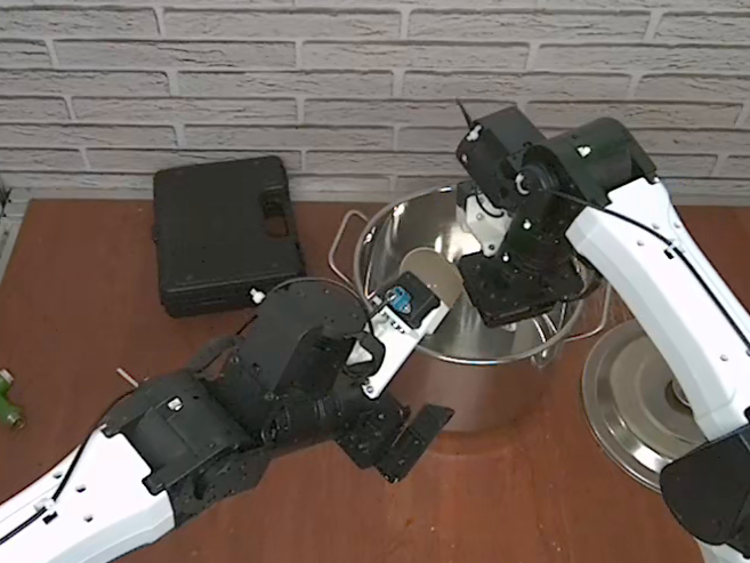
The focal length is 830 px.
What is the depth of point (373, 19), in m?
1.044
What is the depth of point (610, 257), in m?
0.586
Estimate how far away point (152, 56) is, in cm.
108.5
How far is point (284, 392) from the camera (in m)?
0.534
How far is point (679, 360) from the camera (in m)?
0.567
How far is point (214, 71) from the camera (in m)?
1.104
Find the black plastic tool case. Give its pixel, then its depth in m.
(208, 217), 1.149 m
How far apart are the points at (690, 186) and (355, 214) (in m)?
0.583
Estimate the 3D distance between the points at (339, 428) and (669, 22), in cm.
74.4
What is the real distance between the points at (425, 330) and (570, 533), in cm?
42.1
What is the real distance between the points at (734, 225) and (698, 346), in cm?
76.8
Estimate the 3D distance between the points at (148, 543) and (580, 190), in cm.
36.8
